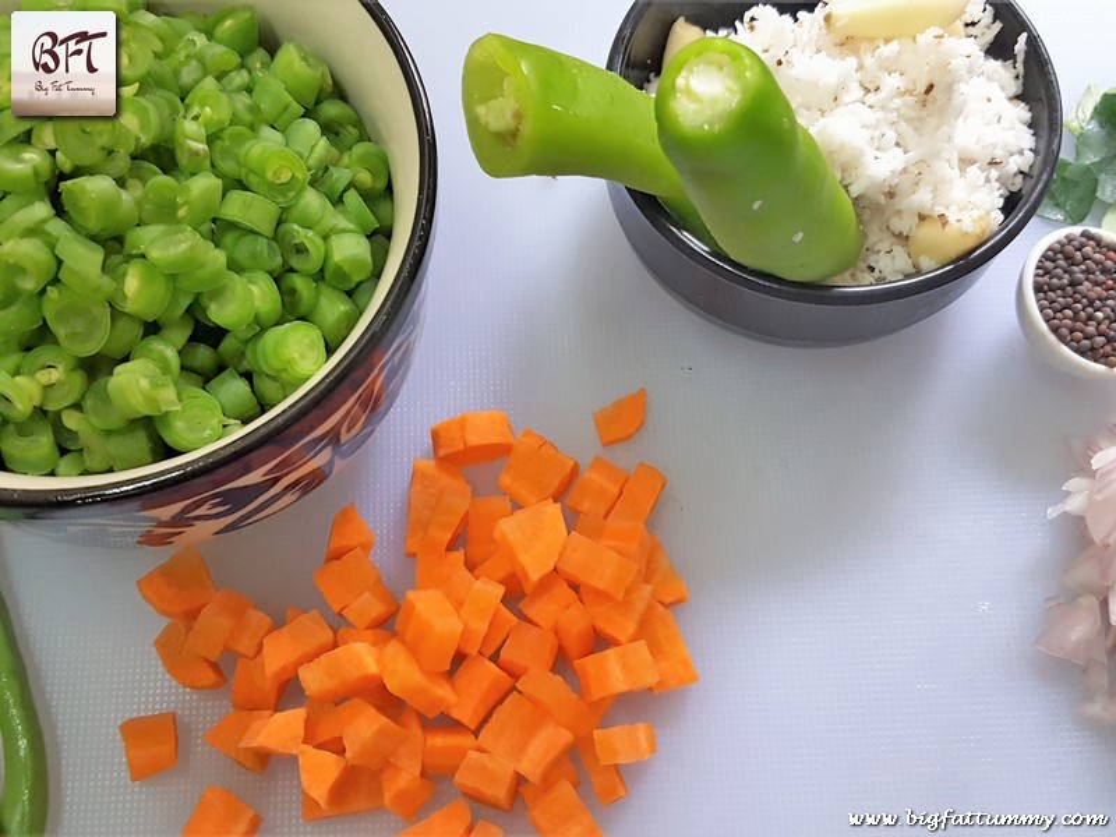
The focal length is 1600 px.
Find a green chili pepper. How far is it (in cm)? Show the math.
Location: (752, 163)
Edge pixels: (680, 52), (827, 278)
Span in pixels = sqrt((827 - 680)^2 + (278 - 52)^2) = 270 px
Physical span ≈ 3.9 cm
Distance from the camera = focal length * physical span / span in pixels = 1600 * 3.9 / 270 = 23.1 cm
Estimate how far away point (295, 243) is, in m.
0.249
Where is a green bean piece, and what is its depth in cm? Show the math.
Location: (288, 352)
Edge pixels: (246, 356), (324, 346)
Span in pixels = sqrt((324 - 246)^2 + (356 - 346)^2) = 79 px
Physical span ≈ 1.2 cm
Distance from the camera = focal length * physical span / span in pixels = 1600 * 1.2 / 79 = 24.3 cm
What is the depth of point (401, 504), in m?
0.294
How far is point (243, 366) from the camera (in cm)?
24.9
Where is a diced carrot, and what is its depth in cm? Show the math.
Location: (525, 737)
Edge pixels: (491, 714), (560, 758)
Span in pixels = sqrt((560 - 491)^2 + (758 - 714)^2) = 82 px
Physical span ≈ 1.4 cm
Distance from the camera = focal length * physical span / span in pixels = 1600 * 1.4 / 82 = 27.3 cm
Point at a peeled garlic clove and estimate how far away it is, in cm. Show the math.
Location: (945, 239)
Edge pixels: (908, 249), (991, 226)
Span in pixels = sqrt((991 - 908)^2 + (249 - 226)^2) = 86 px
Physical span ≈ 1.4 cm
Distance from the camera = focal length * physical span / span in pixels = 1600 * 1.4 / 86 = 26.0 cm
